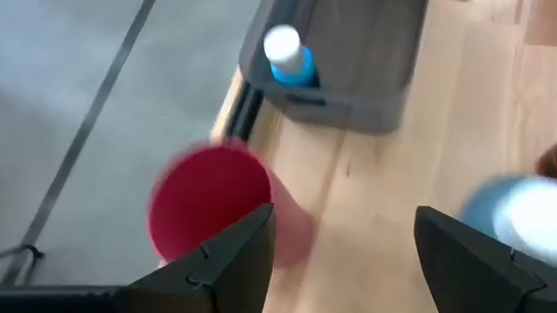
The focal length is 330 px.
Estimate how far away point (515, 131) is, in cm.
28.3
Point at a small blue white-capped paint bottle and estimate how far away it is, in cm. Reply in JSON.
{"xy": [288, 55], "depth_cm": 24.0}
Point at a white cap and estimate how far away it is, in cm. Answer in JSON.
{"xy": [546, 218], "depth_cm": 11.2}
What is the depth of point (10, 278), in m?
1.307
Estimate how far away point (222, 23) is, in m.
1.548
